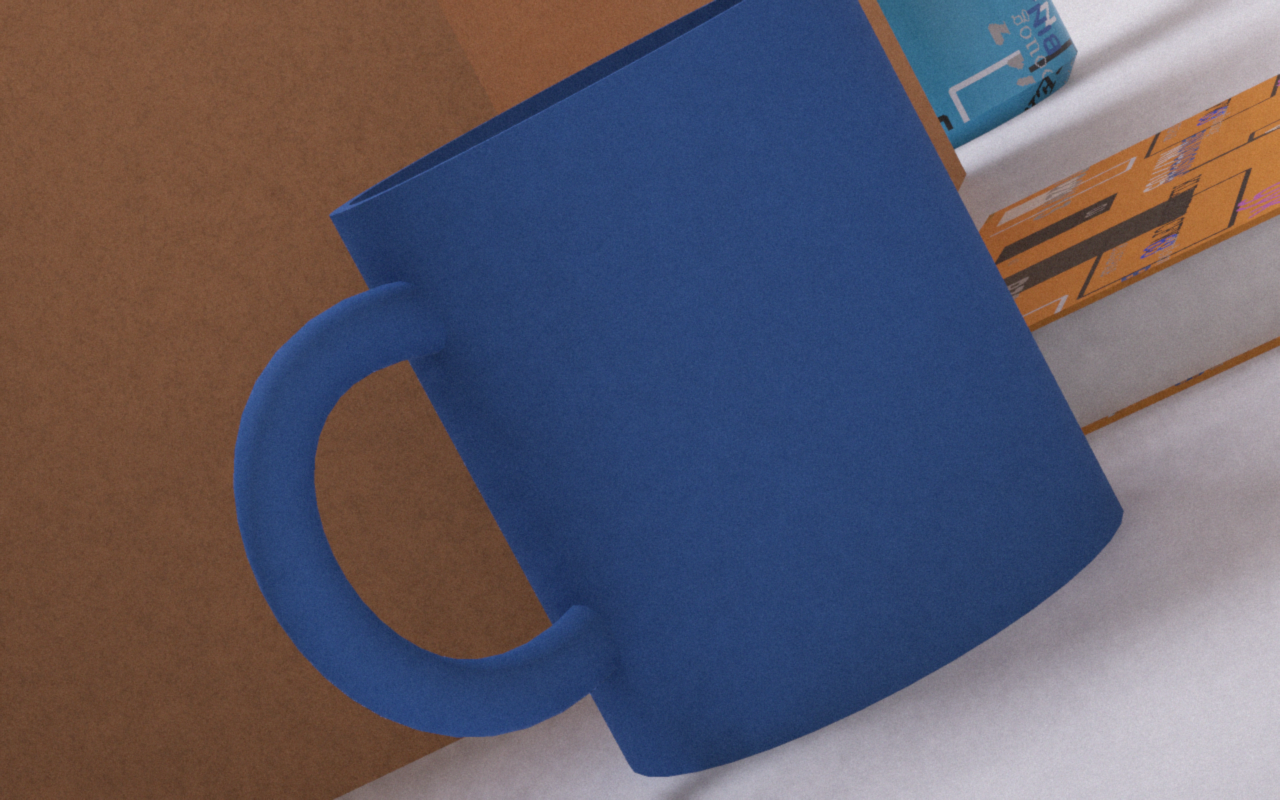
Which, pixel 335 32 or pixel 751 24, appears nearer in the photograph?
pixel 751 24

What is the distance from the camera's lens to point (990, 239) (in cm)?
63.2

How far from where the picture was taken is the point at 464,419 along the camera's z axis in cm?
45.1

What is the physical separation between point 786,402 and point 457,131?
113 millimetres

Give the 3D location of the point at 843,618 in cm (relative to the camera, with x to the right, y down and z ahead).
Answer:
(2.5, 2.7, 43.4)

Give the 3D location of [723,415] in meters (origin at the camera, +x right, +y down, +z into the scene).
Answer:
(0.010, 0.002, 0.431)

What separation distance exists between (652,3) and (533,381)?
0.769ft

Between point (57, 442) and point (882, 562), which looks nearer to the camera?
point (882, 562)

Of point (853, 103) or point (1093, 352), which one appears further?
point (1093, 352)

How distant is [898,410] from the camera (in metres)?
0.435

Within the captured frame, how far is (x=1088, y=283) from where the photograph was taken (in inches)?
20.93

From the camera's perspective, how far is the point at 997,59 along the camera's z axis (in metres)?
0.981

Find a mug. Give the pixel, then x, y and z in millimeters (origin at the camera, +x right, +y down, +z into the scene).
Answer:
[691, 399], at (6, 0, 431)

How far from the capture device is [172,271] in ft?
1.768

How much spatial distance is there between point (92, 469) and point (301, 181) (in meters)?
0.058

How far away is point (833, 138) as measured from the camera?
0.436 metres

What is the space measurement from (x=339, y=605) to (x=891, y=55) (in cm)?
48.8

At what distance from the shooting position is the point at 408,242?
0.440 metres
